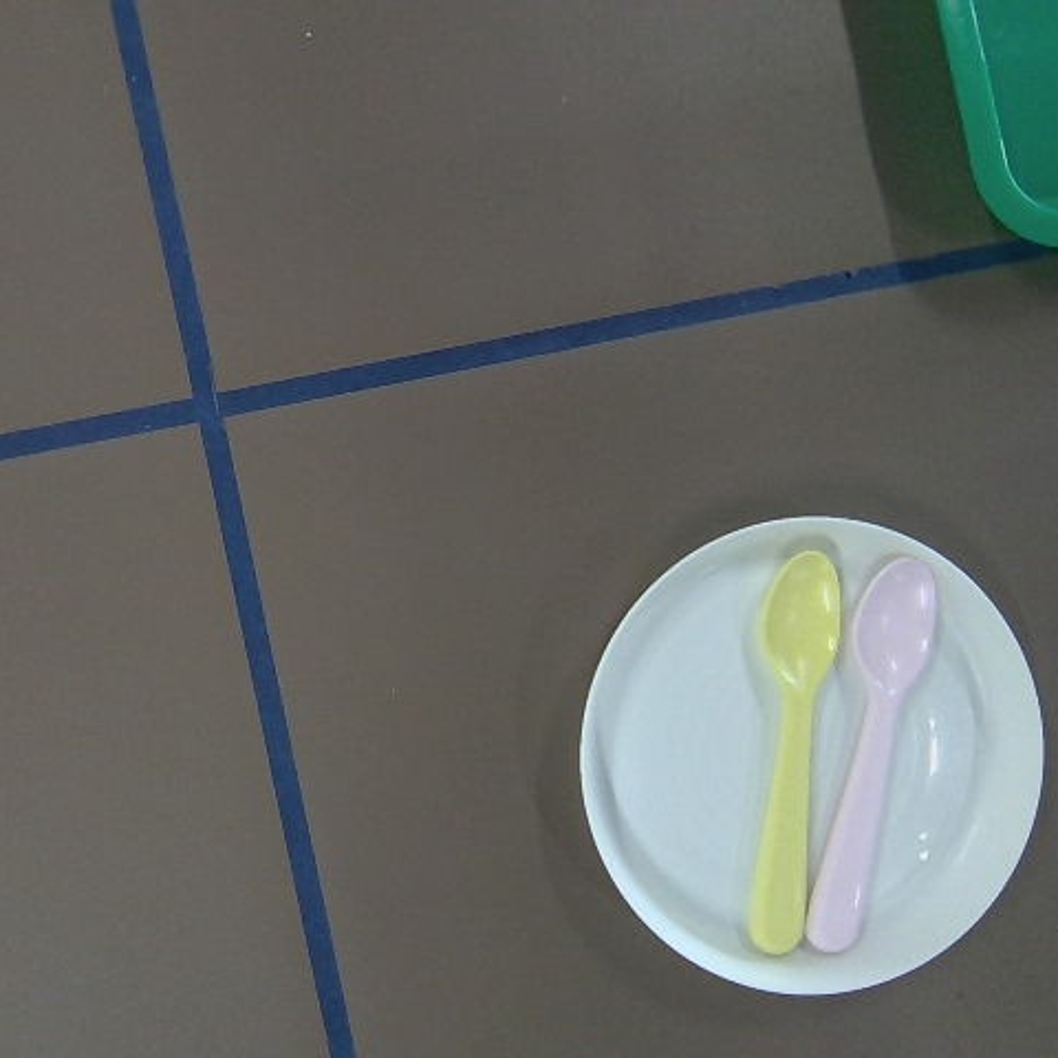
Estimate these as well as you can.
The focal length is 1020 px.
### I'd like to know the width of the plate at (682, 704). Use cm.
19.0

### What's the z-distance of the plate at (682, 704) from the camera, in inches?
16.1

